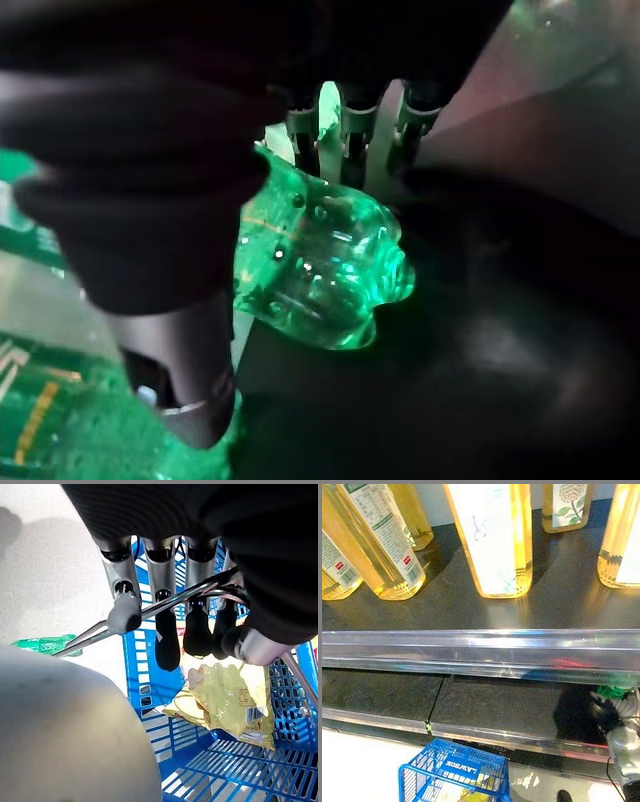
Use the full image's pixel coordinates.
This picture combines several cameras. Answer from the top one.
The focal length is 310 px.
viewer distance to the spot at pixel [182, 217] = 0.05 m
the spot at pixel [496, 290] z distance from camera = 0.12 m
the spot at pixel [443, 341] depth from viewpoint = 0.13 m
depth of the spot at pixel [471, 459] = 0.11 m
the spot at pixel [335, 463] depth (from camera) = 0.13 m
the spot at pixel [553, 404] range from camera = 0.10 m
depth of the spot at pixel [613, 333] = 0.10 m
